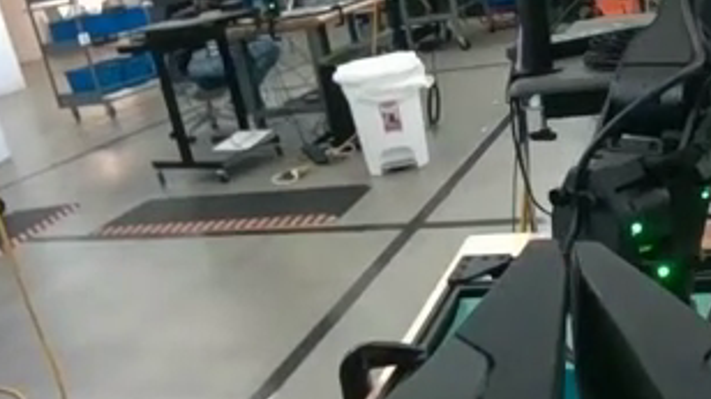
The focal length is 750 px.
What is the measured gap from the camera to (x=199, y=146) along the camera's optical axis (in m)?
4.992

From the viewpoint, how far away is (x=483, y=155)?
157.53 inches

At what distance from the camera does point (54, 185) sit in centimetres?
530.6

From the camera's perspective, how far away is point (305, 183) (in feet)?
13.960

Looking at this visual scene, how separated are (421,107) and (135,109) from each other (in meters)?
3.423

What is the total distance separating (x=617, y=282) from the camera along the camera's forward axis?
8.5 cm

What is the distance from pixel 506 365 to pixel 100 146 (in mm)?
6170

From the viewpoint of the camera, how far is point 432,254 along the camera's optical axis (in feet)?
9.999

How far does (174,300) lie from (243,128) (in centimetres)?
198.7

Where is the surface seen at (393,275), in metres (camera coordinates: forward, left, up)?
(2.955, -0.159, -0.292)

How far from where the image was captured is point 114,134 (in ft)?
20.169

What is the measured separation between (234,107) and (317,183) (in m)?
1.035

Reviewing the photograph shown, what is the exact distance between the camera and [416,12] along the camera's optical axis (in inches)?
228.23

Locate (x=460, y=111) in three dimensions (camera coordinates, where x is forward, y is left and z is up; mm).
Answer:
(4903, -703, 580)

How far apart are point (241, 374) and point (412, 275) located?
2.394ft

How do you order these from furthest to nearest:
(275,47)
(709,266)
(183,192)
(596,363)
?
(275,47), (183,192), (709,266), (596,363)

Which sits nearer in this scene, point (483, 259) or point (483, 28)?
point (483, 259)

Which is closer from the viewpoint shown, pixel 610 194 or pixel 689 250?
pixel 610 194

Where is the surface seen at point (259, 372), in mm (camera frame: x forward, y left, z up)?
(2547, 290, -551)

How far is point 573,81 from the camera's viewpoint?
1.081 meters

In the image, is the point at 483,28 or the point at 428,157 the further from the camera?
the point at 483,28

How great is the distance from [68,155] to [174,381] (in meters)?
3.703

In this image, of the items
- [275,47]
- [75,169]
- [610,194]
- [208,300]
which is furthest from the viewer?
[75,169]
